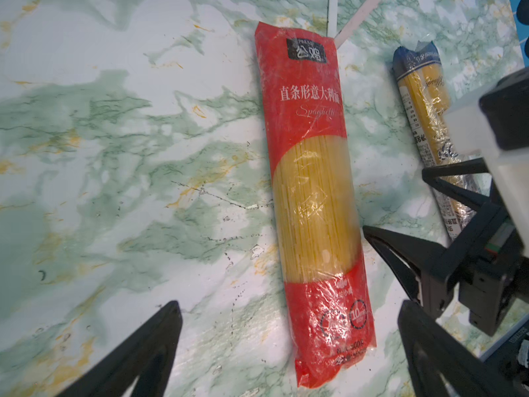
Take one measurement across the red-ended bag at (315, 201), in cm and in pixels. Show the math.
Actual size ≈ 6.9 cm
Edges: (274, 207), (353, 196)
Size in pixels = sqrt((353 - 274)^2 + (207 - 196)^2) = 80 px
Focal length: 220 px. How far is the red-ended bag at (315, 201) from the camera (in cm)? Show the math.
Distance from the camera = focal length * actual size / size in pixels = 220 * 6.9 / 80 = 19.0 cm
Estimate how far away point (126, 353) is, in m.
0.066
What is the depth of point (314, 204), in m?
0.177
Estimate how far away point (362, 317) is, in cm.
18.1
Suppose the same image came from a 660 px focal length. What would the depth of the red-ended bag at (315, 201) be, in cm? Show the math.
Distance from the camera = focal length * actual size / size in pixels = 660 * 6.9 / 80 = 56.9 cm
